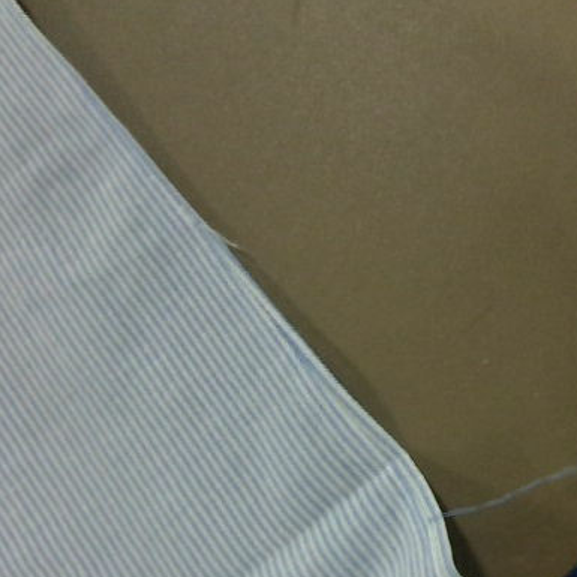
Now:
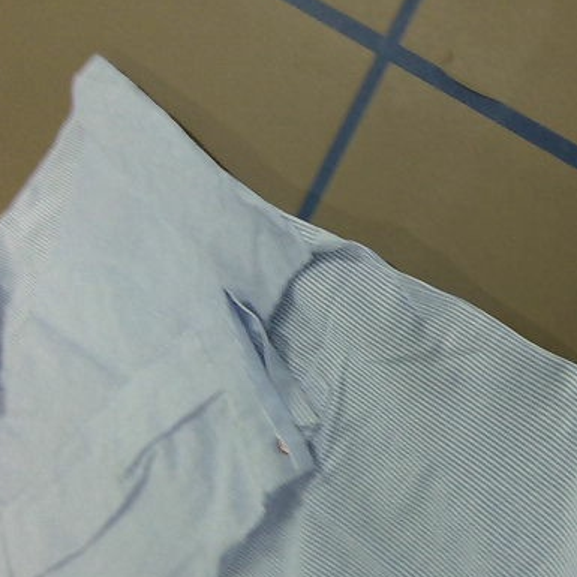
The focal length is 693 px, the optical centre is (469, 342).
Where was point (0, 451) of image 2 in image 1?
out of view
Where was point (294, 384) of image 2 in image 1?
out of view
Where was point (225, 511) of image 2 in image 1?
out of view
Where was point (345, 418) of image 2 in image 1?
out of view
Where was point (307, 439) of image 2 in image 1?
out of view
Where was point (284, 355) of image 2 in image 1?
out of view
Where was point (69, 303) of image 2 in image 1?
out of view
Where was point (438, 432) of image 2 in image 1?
out of view
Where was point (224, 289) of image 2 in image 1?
out of view
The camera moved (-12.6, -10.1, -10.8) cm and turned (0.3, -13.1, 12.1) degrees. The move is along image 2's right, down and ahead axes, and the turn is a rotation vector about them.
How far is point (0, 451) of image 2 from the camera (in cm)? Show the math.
In image 1: out of view, so can't triangulate
Depth ~ 49.9 cm
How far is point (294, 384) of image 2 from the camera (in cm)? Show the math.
In image 1: out of view, so can't triangulate
Depth ~ 39.7 cm
